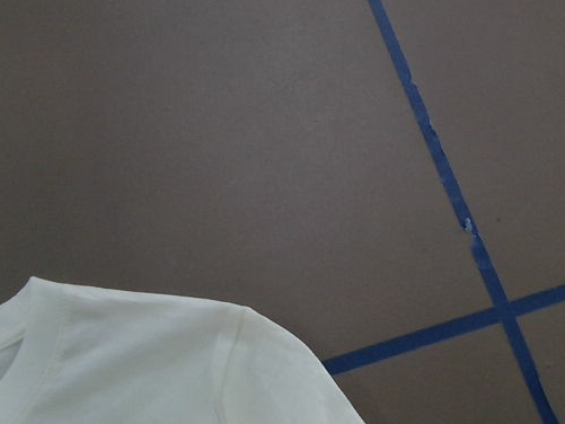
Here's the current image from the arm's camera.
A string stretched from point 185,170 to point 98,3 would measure 160 mm.
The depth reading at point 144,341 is 319 mm.
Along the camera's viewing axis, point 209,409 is 299 mm out.
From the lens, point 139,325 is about 321 mm away.
